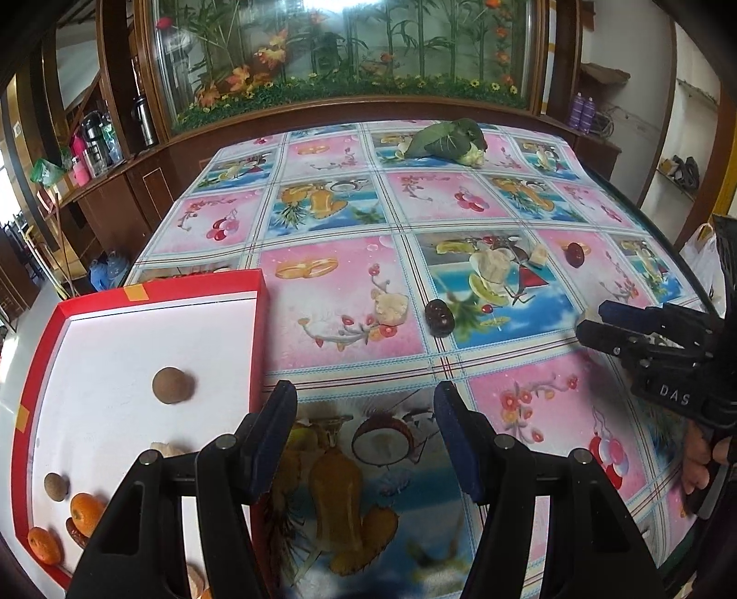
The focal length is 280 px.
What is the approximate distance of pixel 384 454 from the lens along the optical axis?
0.14m

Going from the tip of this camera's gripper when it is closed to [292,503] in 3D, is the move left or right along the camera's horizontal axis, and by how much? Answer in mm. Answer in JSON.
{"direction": "left", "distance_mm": 39}

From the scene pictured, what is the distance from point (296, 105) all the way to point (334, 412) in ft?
4.06

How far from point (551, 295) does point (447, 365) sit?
127 mm

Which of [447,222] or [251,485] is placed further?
[447,222]

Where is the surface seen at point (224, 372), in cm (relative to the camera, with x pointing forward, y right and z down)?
(17.0, -9.4, 4.0)

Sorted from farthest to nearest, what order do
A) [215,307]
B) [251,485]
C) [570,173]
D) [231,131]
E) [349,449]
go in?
[231,131]
[570,173]
[215,307]
[349,449]
[251,485]

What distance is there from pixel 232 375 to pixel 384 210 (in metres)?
0.22

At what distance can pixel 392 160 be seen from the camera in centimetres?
39.7

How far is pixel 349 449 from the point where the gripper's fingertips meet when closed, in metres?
0.04

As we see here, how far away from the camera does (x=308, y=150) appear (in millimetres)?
422

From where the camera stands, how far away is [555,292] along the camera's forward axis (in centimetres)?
21.4

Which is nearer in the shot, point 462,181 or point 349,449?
point 349,449

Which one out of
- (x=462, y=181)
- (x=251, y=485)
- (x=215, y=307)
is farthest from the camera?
(x=462, y=181)

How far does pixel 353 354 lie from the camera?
0.18m

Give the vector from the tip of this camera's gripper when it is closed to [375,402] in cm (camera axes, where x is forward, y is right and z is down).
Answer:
(3.3, 0.6, 1.9)

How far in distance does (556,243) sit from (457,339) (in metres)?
0.19

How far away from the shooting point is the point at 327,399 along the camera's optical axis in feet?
0.54

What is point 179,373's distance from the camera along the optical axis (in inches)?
5.90

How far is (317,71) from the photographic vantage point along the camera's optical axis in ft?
2.96

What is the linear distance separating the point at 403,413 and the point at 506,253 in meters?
0.18

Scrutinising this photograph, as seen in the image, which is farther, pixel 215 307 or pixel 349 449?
pixel 215 307

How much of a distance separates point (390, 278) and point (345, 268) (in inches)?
1.53

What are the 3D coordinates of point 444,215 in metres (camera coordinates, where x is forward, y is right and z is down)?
(0.286, 0.085, -0.103)

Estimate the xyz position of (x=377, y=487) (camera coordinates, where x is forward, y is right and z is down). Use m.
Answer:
(0.131, 0.007, 0.093)

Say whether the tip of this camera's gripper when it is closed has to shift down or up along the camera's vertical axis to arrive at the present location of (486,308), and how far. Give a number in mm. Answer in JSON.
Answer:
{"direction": "up", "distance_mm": 37}

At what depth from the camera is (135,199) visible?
37.26 inches
